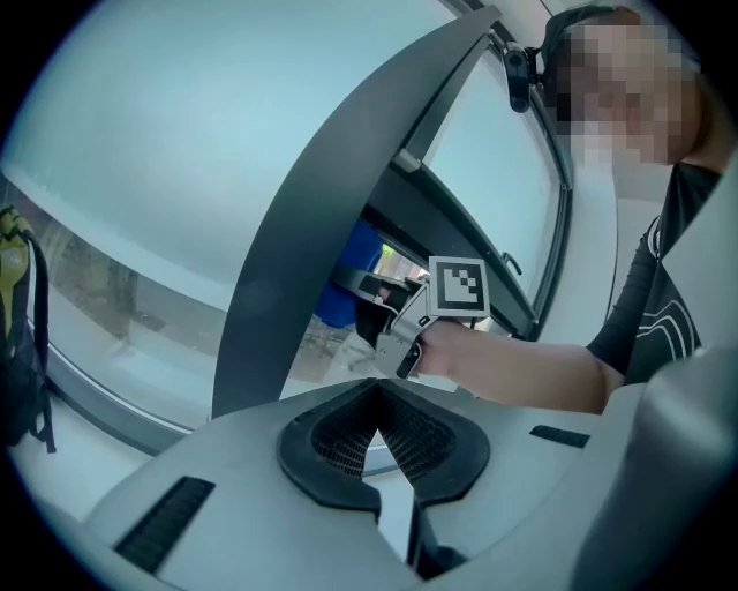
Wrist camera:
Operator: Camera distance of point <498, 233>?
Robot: 41.6 cm
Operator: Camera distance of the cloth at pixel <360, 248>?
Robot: 23.0 cm
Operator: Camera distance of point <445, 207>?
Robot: 25.4 cm
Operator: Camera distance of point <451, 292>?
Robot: 17.0 cm
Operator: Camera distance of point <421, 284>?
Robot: 18.0 cm
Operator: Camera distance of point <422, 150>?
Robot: 19.5 cm
